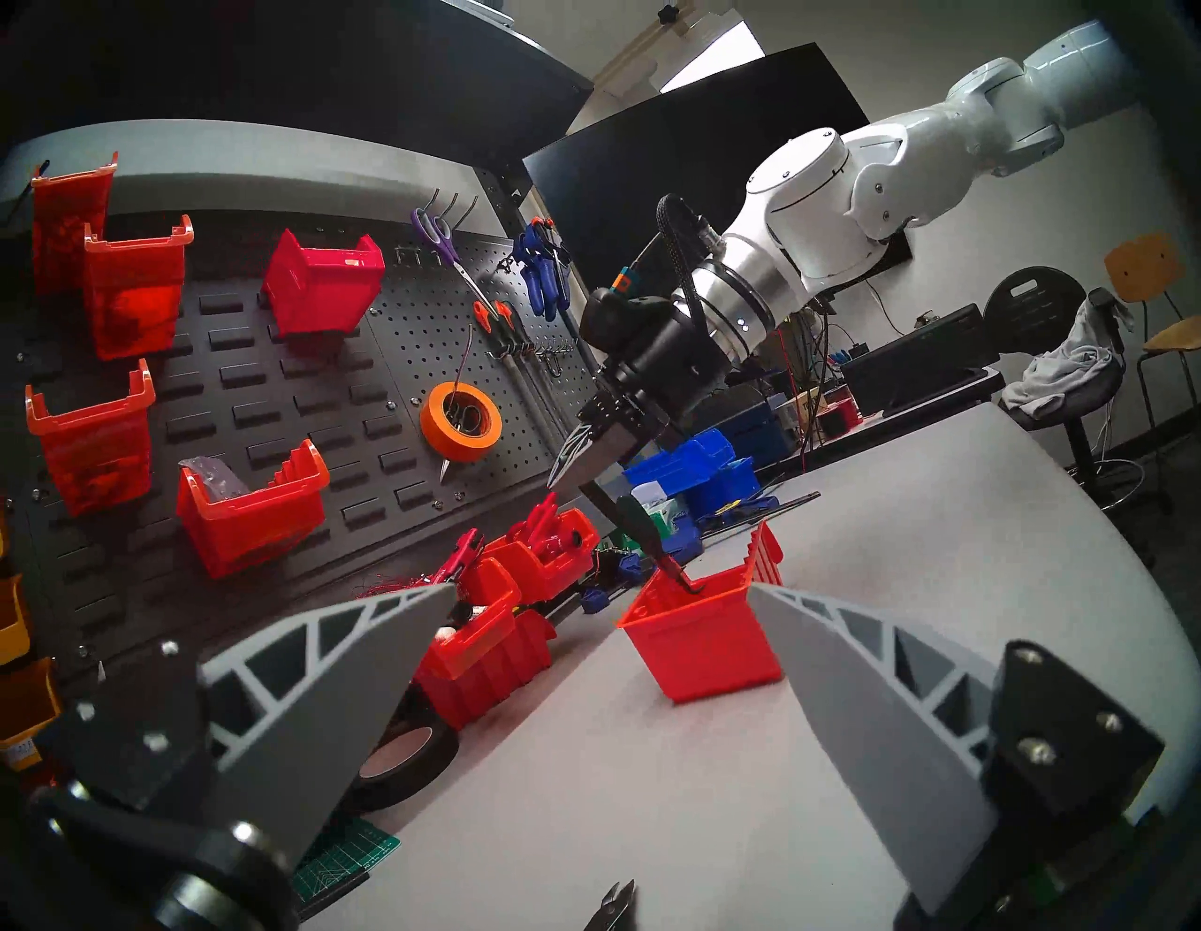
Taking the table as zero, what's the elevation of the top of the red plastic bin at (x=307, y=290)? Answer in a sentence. It reaches 55.0 cm.
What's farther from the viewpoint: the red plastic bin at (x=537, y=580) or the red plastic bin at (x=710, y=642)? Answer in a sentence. The red plastic bin at (x=537, y=580) is the more distant one.
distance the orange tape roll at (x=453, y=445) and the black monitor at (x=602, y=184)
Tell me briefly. Roughly 51.6 cm.
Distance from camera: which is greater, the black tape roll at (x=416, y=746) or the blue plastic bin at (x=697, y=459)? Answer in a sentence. The blue plastic bin is more distant.
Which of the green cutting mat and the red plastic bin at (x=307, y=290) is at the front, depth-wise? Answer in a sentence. The green cutting mat is nearer.
